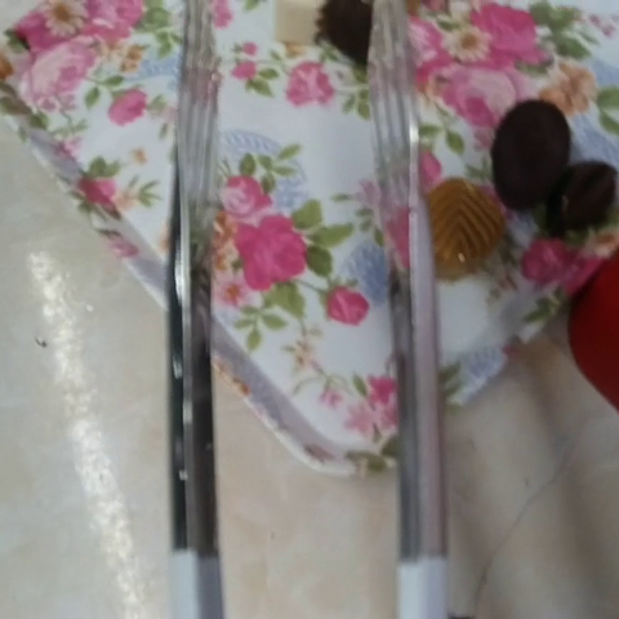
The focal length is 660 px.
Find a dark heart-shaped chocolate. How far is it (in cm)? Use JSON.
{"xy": [531, 142], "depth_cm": 19.2}
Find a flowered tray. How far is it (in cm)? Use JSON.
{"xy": [81, 76], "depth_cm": 23.6}
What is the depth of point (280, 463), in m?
0.194
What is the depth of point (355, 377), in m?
0.197
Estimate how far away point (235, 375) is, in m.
0.187
